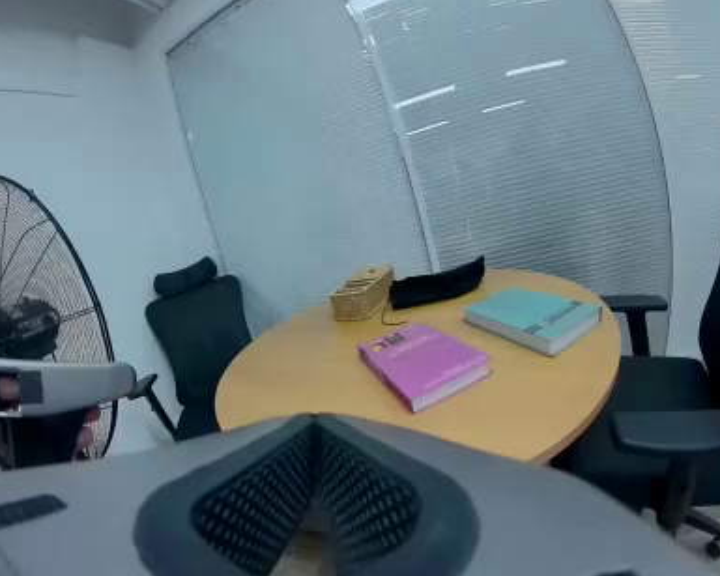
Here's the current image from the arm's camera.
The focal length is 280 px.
Q: How far is pixel (x=219, y=363) from me, looking through this camera, in m? Just the number.
A: 1.218
Q: I need the actual distance from pixel (x=167, y=313) to pixel (x=217, y=45), not the on-screen one. In m, please. Just the number.
A: 1.361
Q: depth from camera for pixel (x=339, y=36)
In m, please. Just the number.
A: 0.917
Q: I'd like to know which is nearer the camera: pixel (x=167, y=313) or pixel (x=408, y=335).
A: pixel (x=408, y=335)
Q: Looking at this photo, is pixel (x=530, y=348) or pixel (x=199, y=122) farther from where the picture was taken?
A: pixel (x=199, y=122)
Q: Give me the range from the camera to pixel (x=217, y=45). In m, please. Just the number.
A: 1.002
Q: Pixel (x=408, y=335) and pixel (x=199, y=122): distance, in m? Just the number.
A: 1.417
